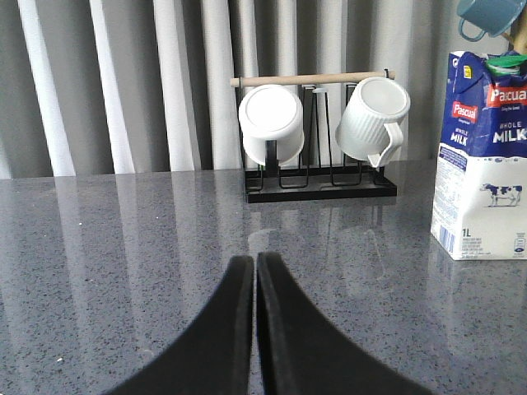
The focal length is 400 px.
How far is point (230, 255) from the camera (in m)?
0.437
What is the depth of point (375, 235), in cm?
47.1
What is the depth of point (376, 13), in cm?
74.1
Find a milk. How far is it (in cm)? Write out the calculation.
Location: (486, 157)
Opposite edges: (478, 56), (478, 259)
Apparent size = 259 − 56 = 203 px
Real size ≈ 19.8 cm
Depth = focal length × real size / apparent size = 400 × 19.8 / 203 = 39.0 cm
